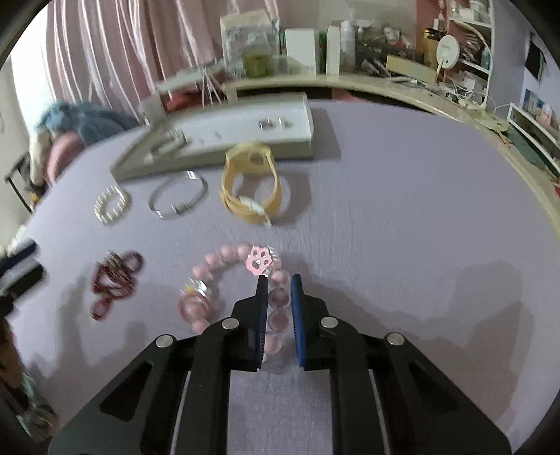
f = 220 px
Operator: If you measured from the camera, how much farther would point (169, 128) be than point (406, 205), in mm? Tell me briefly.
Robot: Something like 193 millimeters.
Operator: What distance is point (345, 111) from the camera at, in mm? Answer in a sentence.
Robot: Point (345, 111) sits about 328 millimeters away.
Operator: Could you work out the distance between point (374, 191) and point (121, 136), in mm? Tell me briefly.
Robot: Roughly 628 millimeters in a straight line.
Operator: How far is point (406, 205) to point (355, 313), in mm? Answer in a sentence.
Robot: That's roughly 116 millimeters.
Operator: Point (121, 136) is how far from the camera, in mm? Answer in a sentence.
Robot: Point (121, 136) sits about 444 millimeters away.
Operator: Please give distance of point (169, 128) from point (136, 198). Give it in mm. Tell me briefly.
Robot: About 224 millimeters, straight-line.
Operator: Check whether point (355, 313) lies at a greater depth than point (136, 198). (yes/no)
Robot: no
